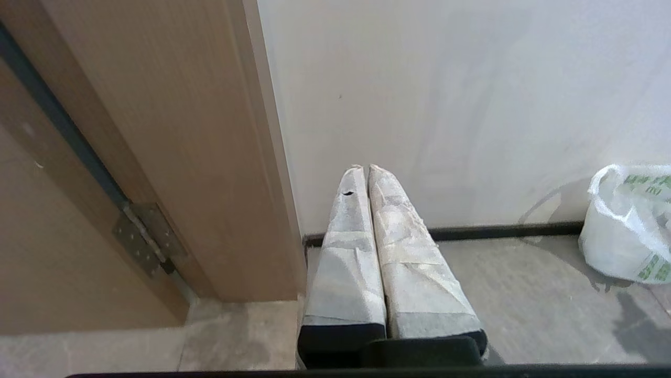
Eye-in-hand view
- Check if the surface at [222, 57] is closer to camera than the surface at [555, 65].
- Yes.
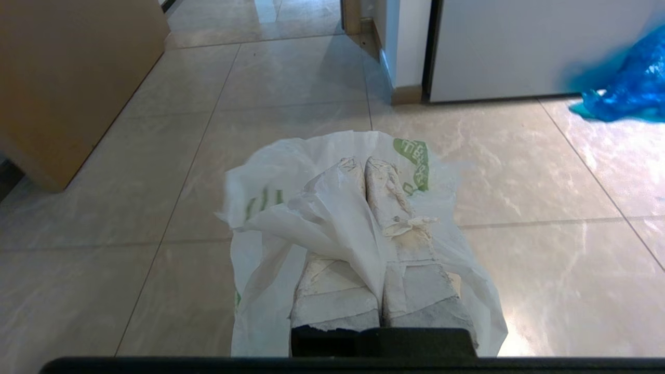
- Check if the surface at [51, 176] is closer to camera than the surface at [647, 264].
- No.
